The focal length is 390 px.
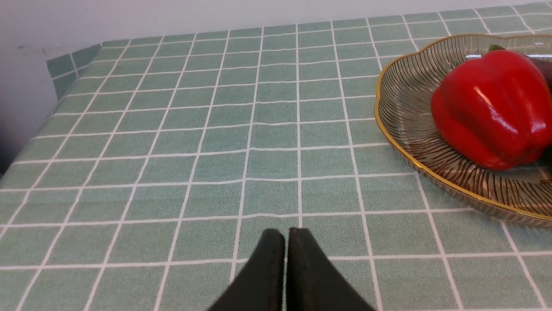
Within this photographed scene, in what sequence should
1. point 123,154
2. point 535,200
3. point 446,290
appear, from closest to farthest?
point 446,290
point 535,200
point 123,154

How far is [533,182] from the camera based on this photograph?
283 mm

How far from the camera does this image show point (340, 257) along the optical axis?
0.262 meters

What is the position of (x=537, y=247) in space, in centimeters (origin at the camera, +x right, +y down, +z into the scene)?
(17.1, 5.7, 25.7)

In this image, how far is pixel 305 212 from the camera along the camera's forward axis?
0.293m

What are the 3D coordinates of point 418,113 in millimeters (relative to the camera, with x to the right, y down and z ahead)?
(129, -43, 356)

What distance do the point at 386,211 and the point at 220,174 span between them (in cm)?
13.8

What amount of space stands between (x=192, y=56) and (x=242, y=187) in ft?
0.818

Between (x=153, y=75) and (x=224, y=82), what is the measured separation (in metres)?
0.092

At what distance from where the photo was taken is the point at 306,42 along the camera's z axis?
0.502 m

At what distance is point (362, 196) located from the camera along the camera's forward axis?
0.300 m

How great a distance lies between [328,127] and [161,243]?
182mm

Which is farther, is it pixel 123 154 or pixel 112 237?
pixel 123 154

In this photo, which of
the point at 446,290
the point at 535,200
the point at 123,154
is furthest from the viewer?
the point at 123,154

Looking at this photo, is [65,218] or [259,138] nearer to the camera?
[65,218]

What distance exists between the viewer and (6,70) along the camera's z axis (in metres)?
0.595

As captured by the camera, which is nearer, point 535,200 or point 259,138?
point 535,200

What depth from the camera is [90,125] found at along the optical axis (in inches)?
15.71

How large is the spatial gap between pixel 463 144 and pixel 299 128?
142 mm

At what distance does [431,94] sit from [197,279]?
0.268 metres

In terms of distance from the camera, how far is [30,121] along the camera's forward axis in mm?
660

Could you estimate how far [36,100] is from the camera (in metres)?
0.633

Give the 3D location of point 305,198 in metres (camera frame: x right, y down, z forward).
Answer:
(0.022, 0.030, 0.304)
